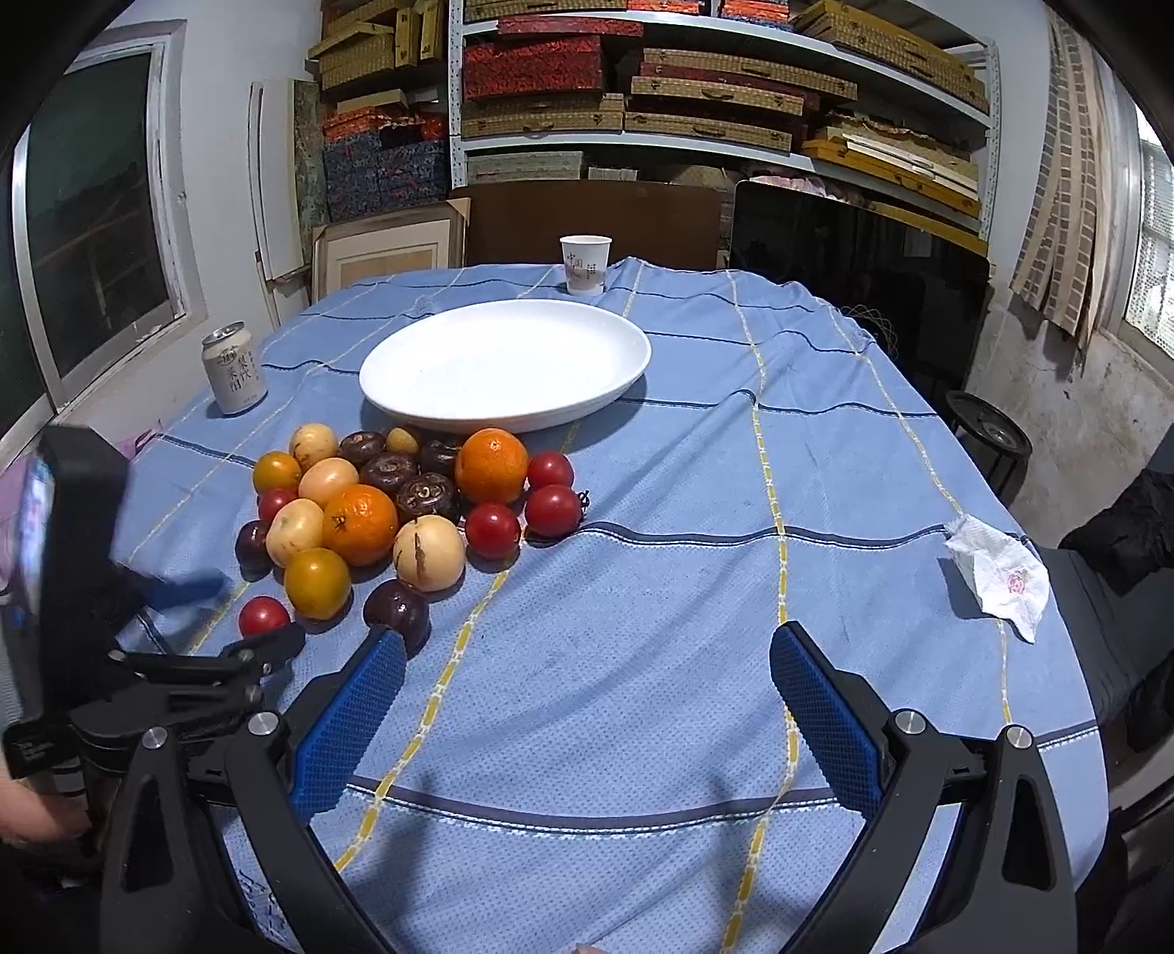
(1) how wide is the tomato located at (x=491, y=525), more than 7cm? (Y/N)
Solution: N
(2) Of the plate and the tomato located at (x=491, y=525), which has the smaller depth?
Solution: the tomato
